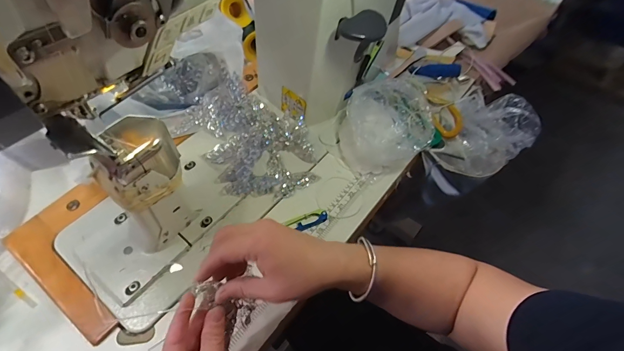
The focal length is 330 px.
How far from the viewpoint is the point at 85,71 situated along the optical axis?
20.8cm

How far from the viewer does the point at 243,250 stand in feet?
0.94

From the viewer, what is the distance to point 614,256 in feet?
3.86

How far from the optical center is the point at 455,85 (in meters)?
0.62

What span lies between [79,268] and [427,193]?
1.809ft

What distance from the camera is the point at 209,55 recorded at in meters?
0.56

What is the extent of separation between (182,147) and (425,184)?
42.1 cm

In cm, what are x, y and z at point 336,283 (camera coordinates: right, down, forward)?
(2.2, 9.8, 30.0)

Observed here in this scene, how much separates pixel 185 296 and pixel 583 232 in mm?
1414

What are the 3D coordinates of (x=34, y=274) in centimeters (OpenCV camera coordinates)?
(-33.8, 12.0, 40.1)

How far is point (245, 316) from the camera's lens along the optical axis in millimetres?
344

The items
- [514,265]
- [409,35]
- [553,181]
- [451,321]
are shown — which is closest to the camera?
[451,321]

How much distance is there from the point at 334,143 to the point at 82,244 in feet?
1.23

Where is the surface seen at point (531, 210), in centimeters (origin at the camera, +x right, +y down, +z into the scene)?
(72.7, 11.5, 109.0)

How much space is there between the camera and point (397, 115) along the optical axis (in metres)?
0.54

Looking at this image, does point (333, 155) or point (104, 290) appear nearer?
point (104, 290)

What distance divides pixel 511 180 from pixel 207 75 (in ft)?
3.11

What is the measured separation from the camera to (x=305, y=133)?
20.27 inches

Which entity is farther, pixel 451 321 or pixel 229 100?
pixel 229 100

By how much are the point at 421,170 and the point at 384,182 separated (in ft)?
0.38

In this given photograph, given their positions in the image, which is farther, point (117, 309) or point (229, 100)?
point (229, 100)

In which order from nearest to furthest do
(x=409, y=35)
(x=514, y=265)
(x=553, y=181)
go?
(x=409, y=35) < (x=553, y=181) < (x=514, y=265)

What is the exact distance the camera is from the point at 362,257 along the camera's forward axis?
31.9cm
